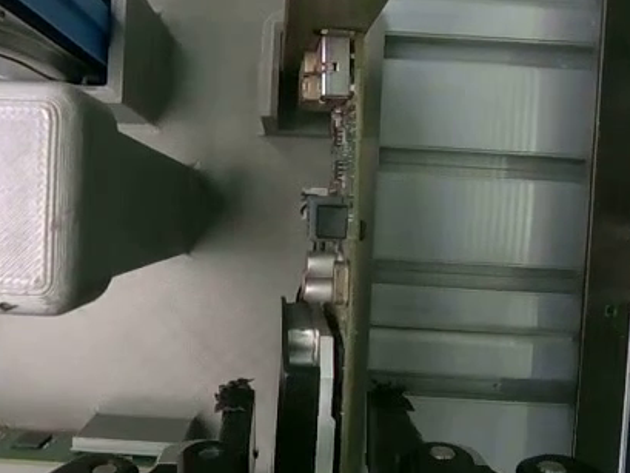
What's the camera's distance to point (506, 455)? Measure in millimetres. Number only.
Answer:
223
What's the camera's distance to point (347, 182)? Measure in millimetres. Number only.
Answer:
139
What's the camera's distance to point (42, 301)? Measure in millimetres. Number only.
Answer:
71
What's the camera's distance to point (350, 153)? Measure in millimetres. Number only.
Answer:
135
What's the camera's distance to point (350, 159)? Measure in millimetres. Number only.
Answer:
135
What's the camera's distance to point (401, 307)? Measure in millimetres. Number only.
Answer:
221
